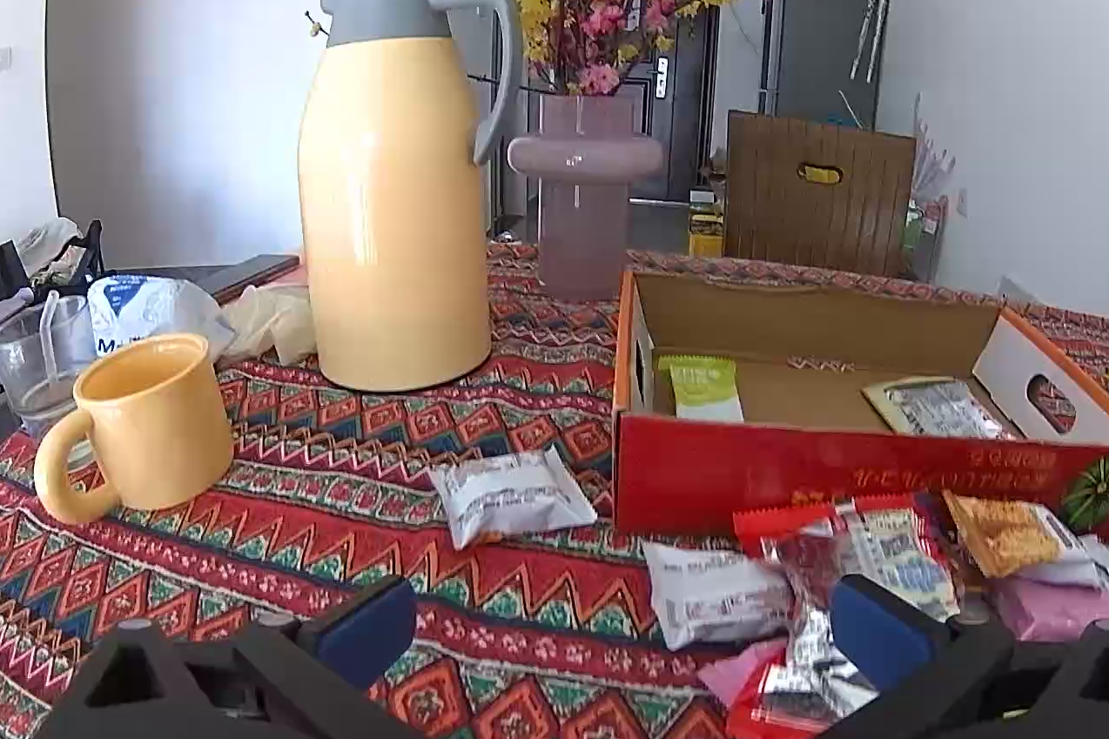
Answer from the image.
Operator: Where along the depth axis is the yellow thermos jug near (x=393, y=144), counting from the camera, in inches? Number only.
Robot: 15
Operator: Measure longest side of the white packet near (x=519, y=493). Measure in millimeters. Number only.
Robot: 69
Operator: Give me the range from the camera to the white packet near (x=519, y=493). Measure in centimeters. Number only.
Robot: 31
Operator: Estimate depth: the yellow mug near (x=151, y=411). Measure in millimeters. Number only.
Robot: 288
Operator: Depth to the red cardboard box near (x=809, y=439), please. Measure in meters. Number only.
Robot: 0.29
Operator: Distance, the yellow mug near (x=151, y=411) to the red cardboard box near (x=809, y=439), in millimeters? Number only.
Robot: 343
